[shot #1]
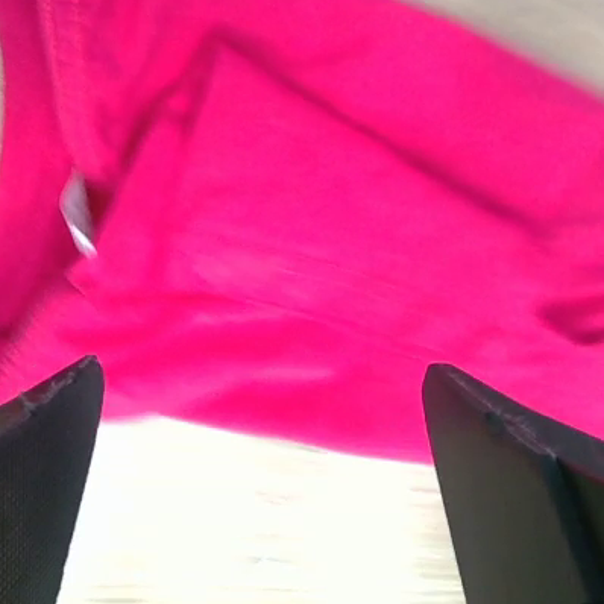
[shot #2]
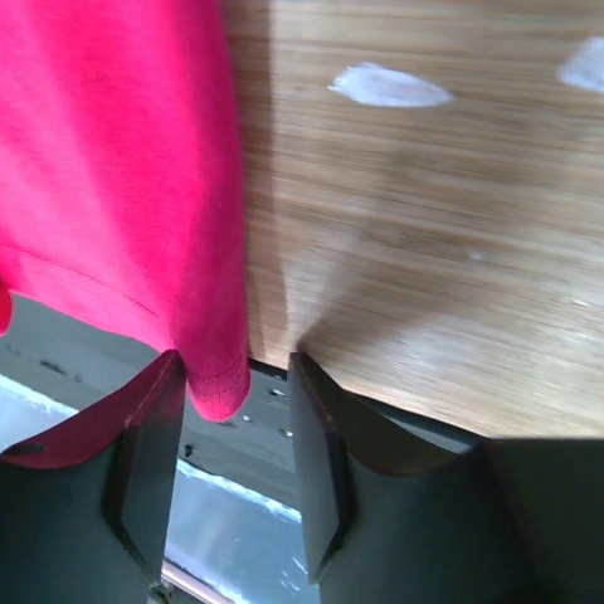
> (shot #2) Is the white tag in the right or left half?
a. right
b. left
a. right
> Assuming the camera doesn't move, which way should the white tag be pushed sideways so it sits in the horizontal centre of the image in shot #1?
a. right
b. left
a. right
